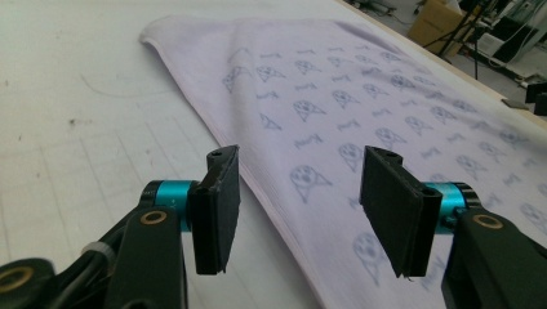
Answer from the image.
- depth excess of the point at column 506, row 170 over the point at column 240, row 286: 14 cm
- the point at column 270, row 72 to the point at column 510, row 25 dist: 346 cm
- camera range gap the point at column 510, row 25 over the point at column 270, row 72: 236 cm
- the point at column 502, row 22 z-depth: 268 cm
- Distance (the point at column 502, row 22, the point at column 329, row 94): 344 cm
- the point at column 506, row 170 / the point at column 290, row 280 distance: 26 cm
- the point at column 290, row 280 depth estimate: 14 cm
